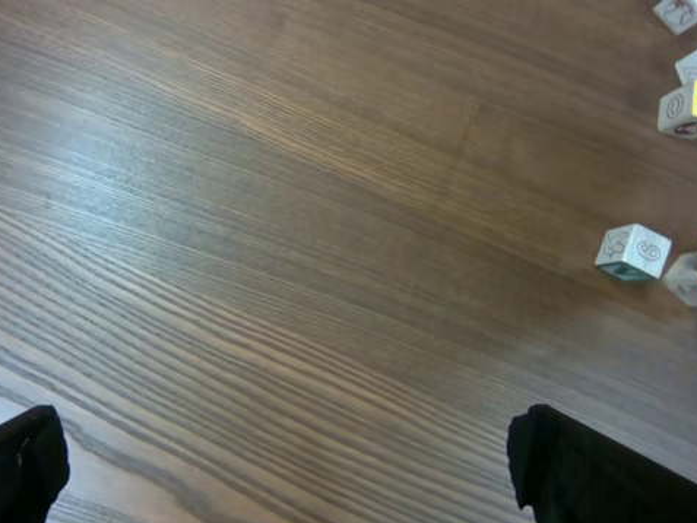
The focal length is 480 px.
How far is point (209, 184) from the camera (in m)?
0.339
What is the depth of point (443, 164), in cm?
35.6
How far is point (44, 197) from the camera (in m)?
0.328
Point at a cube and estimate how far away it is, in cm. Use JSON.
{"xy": [636, 247], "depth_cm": 32.7}
